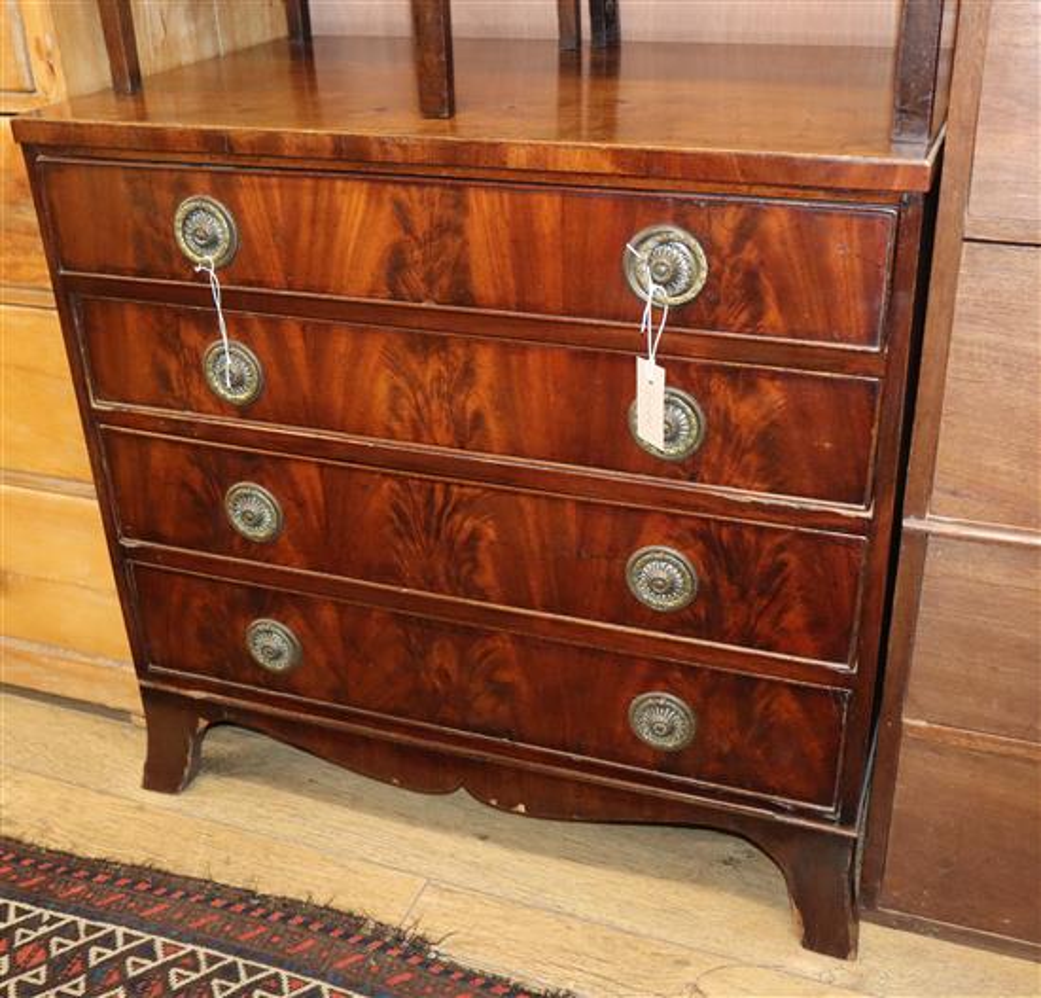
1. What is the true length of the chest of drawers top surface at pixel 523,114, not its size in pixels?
92 cm
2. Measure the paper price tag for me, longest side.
9 cm
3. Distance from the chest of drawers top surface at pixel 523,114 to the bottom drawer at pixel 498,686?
63 cm
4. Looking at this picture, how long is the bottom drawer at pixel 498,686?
79 cm
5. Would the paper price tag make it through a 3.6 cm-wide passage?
yes
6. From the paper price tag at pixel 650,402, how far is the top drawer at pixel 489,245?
22 cm
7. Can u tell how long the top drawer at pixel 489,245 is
81 cm
